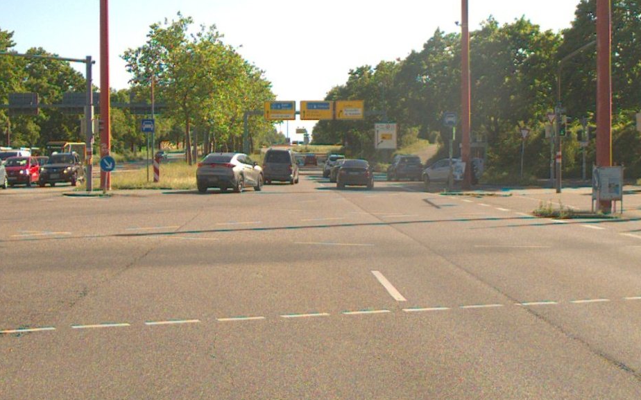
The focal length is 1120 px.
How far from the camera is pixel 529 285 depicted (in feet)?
45.8

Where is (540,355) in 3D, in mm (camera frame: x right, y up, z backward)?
(1759, -1190, -9142)

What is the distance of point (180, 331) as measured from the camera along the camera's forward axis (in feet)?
33.2

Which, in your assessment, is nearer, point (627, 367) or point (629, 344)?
point (627, 367)

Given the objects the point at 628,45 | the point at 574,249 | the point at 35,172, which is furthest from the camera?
the point at 628,45

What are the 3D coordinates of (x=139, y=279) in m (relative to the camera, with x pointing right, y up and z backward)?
(-2.28, -0.95, -14.08)

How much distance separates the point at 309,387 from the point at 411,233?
15.1 m

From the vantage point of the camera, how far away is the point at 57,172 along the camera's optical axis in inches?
2125

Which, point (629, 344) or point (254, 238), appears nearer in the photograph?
point (629, 344)

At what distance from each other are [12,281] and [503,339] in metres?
6.55

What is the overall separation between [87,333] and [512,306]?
15.1 ft

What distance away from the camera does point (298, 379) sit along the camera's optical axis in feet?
26.2

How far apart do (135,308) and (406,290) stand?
3540 mm

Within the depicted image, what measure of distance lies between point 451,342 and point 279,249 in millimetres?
9028

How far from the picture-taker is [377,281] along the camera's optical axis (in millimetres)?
14073

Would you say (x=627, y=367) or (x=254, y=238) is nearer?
(x=627, y=367)

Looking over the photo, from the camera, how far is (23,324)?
10560 mm

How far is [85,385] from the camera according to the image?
7737 mm

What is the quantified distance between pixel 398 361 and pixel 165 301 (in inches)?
160

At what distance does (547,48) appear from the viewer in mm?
75416

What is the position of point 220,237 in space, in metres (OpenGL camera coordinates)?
(-1.89, -0.67, -21.01)

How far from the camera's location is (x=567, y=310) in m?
11.8

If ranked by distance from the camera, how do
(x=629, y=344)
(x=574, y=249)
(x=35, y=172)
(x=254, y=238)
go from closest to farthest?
(x=629, y=344)
(x=574, y=249)
(x=254, y=238)
(x=35, y=172)
